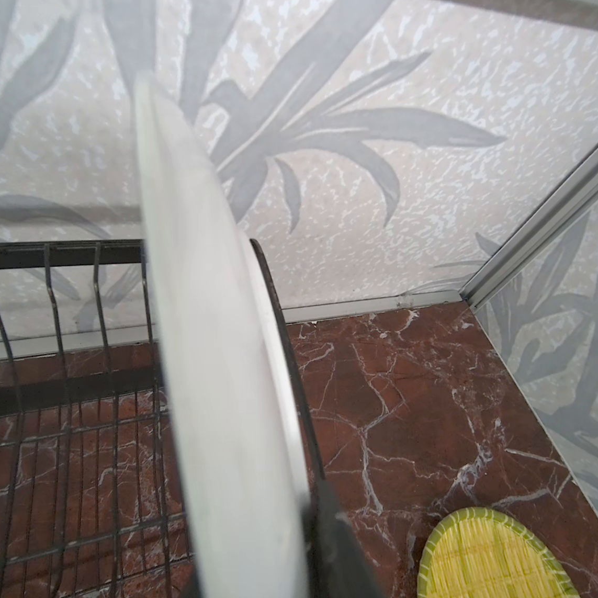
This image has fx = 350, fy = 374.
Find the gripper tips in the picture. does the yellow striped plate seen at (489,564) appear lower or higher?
lower

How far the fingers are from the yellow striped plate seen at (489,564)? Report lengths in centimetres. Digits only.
40.5

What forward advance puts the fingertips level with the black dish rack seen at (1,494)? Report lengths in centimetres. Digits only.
14.9

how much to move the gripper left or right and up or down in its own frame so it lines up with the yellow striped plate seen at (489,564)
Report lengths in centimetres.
21.8 to the right / 30.6 down

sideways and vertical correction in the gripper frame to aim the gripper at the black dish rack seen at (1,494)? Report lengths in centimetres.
25.5 to the left / 20.9 down

